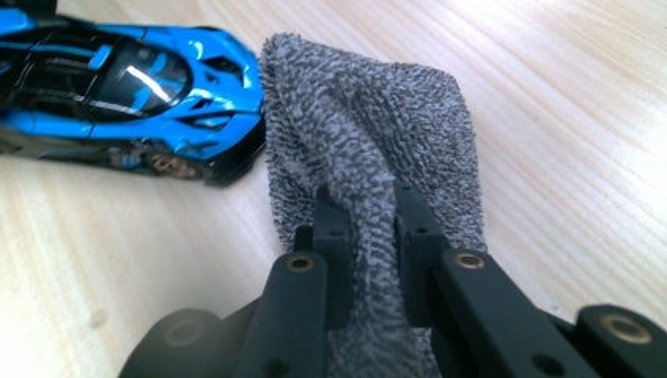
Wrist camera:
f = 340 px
<question>depth from camera for the grey knitted cloth at (378, 118)
Use millimetres.</question>
<answer>102 millimeters</answer>
<question>From this vantage point, how far off is the point at (148, 84)? Use millimetres.</question>
<answer>135 millimeters</answer>
<question>Does the point at (175, 352) fall at a range of less than 34 millimeters from the camera? Yes or no?</question>
<answer>No</answer>
<question>The point at (549, 126) — depth? Use millimetres.</question>
<answer>156 millimeters</answer>
